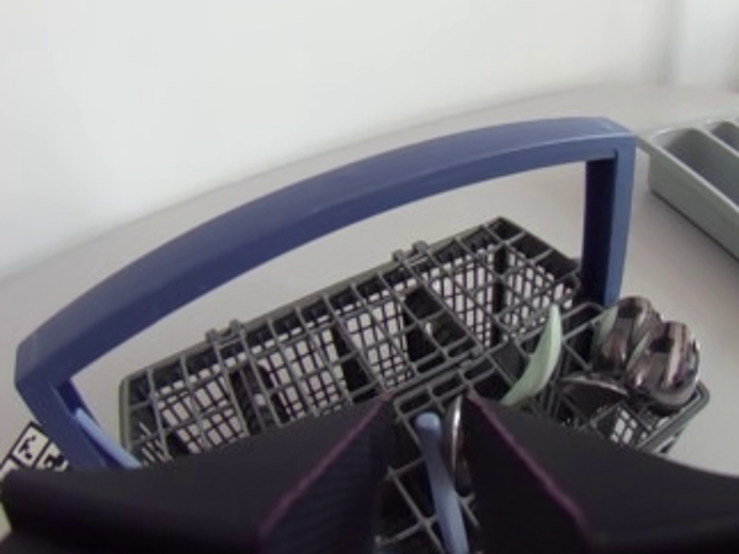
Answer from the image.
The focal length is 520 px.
What's the distance from my viewpoint to the pale green spoon at pixel <547, 355>, in centimeters? A rough figure will do. Say it as you would aloud.

Sixteen centimetres.

Which is more close to camera, the point at <712, 397> or the point at <410, 42>?

The point at <712, 397>.

In terms of distance from the camera, does the point at <412, 227> exceed the point at <454, 17>?

No.

